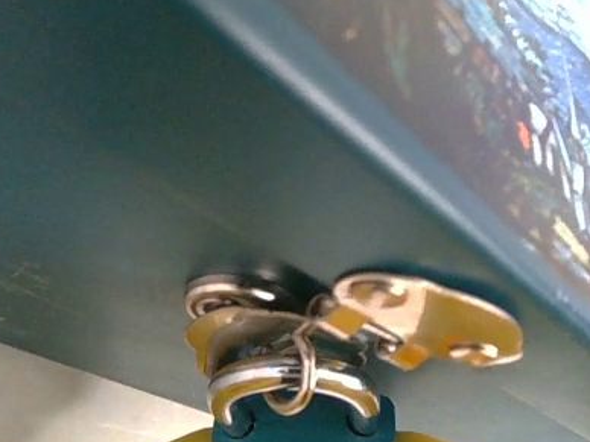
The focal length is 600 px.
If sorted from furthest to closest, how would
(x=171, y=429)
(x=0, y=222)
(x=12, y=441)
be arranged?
1. (x=171, y=429)
2. (x=12, y=441)
3. (x=0, y=222)

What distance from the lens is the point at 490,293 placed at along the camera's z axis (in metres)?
0.061

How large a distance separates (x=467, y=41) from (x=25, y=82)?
0.045 metres

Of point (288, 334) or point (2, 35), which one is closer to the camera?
point (2, 35)

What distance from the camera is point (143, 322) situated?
83mm

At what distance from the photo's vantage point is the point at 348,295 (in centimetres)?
6.1

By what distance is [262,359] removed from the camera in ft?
0.240

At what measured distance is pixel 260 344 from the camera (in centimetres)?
7.6

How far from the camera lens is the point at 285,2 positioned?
4.1 cm

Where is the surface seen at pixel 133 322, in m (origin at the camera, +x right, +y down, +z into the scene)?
(-0.023, 0.014, 0.084)

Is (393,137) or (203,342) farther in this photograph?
(203,342)

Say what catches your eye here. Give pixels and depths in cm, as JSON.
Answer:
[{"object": "dark blue painted tin", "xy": [60, 164], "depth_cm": 5.4}, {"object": "silver shackle", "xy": [242, 380], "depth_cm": 7.3}, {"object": "padlock", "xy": [303, 429], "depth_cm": 8.1}]

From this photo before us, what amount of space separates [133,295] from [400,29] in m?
0.046

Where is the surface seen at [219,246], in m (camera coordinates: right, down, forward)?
(-0.008, 0.003, 0.064)

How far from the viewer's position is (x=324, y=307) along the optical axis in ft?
0.222

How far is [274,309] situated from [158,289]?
0.58 inches

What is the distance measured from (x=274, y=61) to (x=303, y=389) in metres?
0.045

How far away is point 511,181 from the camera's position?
0.208ft
